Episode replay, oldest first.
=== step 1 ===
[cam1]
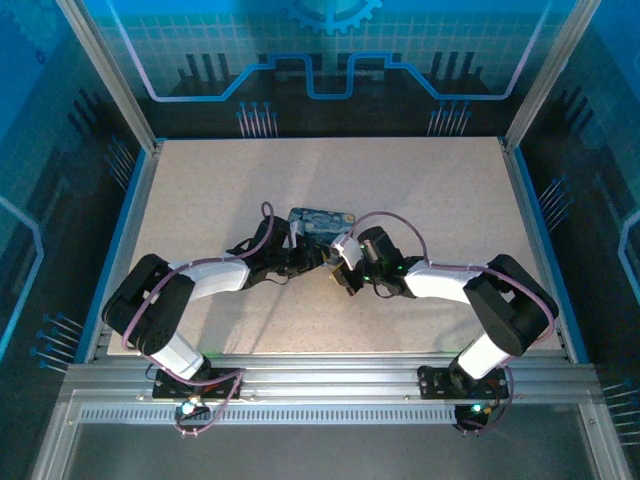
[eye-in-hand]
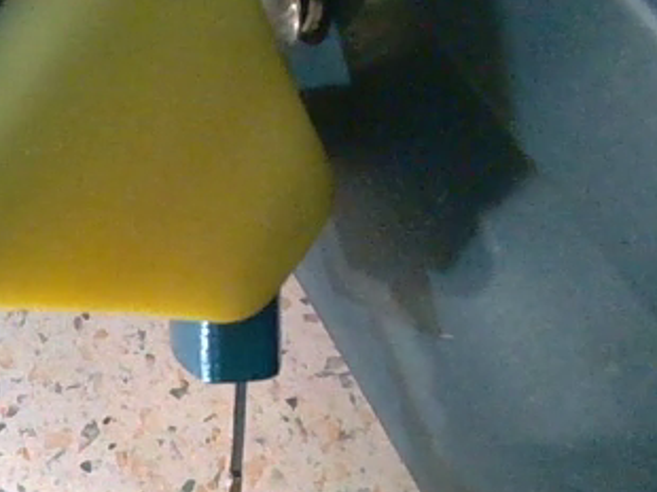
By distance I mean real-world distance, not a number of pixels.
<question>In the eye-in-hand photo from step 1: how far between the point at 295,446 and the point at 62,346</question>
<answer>4.8 cm</answer>
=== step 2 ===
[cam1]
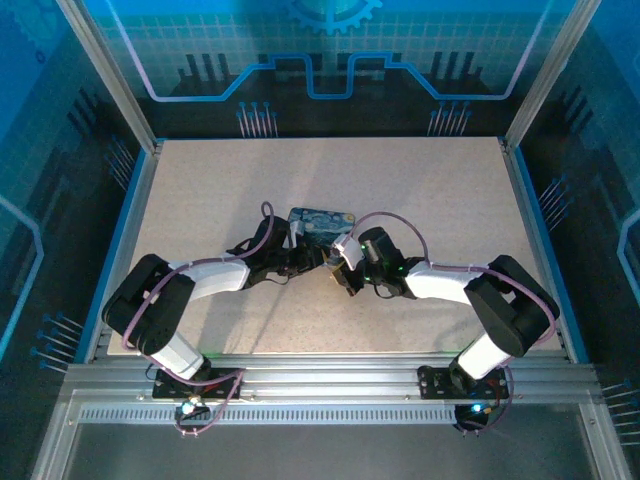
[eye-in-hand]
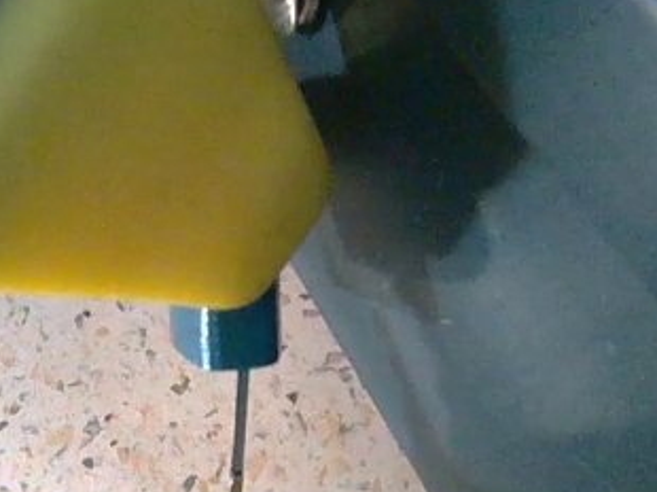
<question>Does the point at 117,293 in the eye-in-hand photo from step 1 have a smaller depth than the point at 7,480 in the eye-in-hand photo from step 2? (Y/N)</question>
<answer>Y</answer>
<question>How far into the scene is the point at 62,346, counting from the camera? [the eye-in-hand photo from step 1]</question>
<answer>15.1 cm</answer>
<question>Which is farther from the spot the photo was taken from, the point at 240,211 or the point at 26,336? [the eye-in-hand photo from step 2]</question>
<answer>The point at 26,336</answer>
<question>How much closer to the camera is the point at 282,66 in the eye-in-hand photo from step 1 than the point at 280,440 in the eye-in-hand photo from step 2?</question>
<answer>7.8 cm</answer>
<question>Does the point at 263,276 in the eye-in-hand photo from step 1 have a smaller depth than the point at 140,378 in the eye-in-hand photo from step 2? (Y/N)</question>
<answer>Y</answer>
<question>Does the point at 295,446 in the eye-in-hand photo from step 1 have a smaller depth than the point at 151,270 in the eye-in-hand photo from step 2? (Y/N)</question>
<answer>N</answer>
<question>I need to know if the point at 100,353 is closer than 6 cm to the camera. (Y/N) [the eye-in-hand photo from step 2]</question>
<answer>N</answer>
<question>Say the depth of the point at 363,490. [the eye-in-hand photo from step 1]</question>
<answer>13.6 cm</answer>
